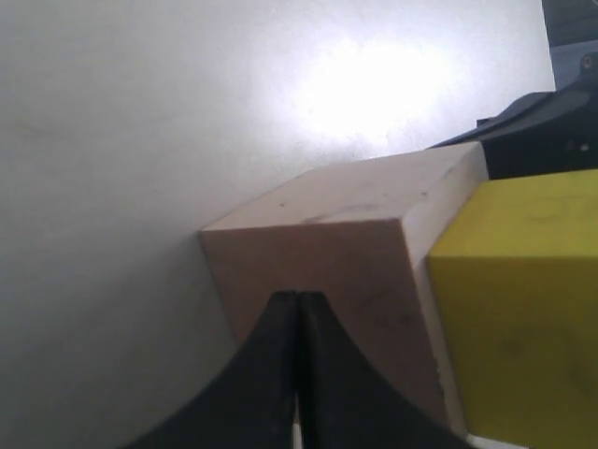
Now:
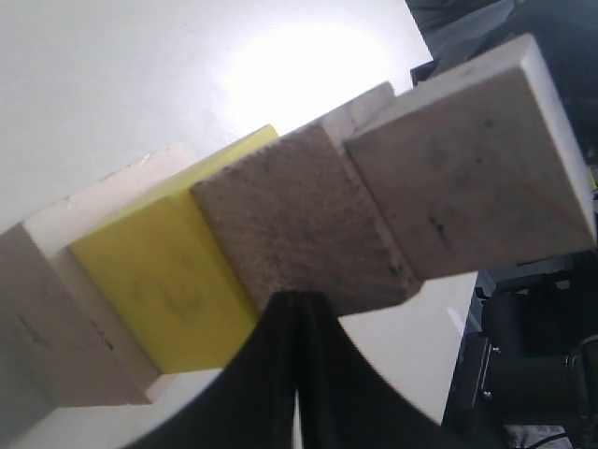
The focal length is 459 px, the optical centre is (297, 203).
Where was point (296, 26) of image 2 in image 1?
[472, 23]
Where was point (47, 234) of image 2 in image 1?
[414, 238]
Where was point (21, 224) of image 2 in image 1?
[397, 221]
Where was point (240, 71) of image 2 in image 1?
[429, 61]
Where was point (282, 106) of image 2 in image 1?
[453, 108]
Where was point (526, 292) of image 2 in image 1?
hidden
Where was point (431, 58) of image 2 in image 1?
[554, 86]
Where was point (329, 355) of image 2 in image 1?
on the gripper
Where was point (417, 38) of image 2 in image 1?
[547, 62]
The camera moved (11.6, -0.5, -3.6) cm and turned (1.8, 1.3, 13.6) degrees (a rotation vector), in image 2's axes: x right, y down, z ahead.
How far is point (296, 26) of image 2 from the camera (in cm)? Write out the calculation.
Same point in image 1: (472, 23)
Lens distortion: small
Without the rotation = (472, 23) rotated by (-1.8, -1.3, -13.6) degrees = (414, 7)
Disparity in x = 414 - 296 = 118 px
Pixels from centre = 414 - 297 = 117 px
Depth = (focal length * move right - pixels from centre * move ahead) / disparity = (459 * 11.6 - 117 * (-3.6)) / 118 = (5324.4 - (-421.2)) / 118 = 5745.6 / 118 = 48.7 cm
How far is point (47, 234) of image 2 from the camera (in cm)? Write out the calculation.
Same point in image 1: (414, 238)
Lens distortion: small
Without the rotation = (414, 238) rotated by (-1.8, -1.3, -13.6) degrees = (410, 225)
Disparity in x = 410 - 47 = 363 px
Pixels from centre = 410 - 297 = 113 px
Depth = (focal length * move right - pixels from centre * move ahead) / disparity = (459 * 11.6 - 113 * (-3.6)) / 363 = (5324.4 - (-406.8)) / 363 = 5731.2 / 363 = 15.8 cm
